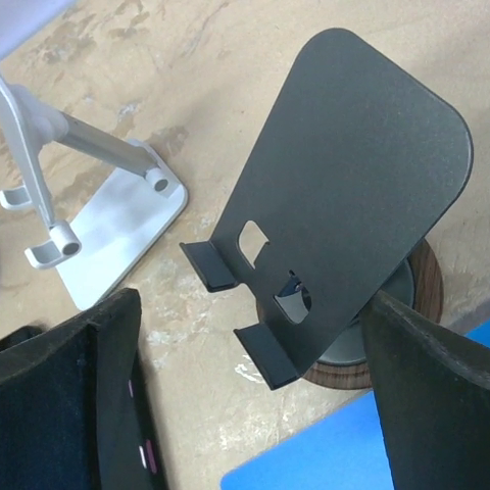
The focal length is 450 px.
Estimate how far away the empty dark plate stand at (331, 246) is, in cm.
13.7
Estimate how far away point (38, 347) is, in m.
0.09
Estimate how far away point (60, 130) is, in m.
0.21
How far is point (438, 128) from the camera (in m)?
0.11
